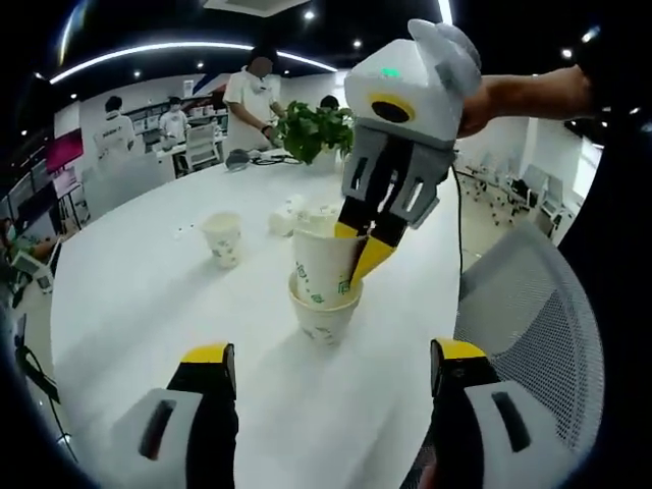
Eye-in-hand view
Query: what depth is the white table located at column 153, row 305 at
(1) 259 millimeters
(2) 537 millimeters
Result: (1) 259 millimeters
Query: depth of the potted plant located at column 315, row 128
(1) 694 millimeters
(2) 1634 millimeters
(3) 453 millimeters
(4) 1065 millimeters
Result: (1) 694 millimeters
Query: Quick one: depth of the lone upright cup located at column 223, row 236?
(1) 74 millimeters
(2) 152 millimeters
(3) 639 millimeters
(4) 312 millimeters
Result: (4) 312 millimeters
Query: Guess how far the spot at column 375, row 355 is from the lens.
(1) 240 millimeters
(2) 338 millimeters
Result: (1) 240 millimeters
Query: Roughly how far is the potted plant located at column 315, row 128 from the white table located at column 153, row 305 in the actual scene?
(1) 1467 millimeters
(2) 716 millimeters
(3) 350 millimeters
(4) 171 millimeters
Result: (2) 716 millimeters
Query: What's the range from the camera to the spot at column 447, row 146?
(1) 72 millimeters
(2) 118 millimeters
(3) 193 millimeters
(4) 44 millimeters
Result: (2) 118 millimeters
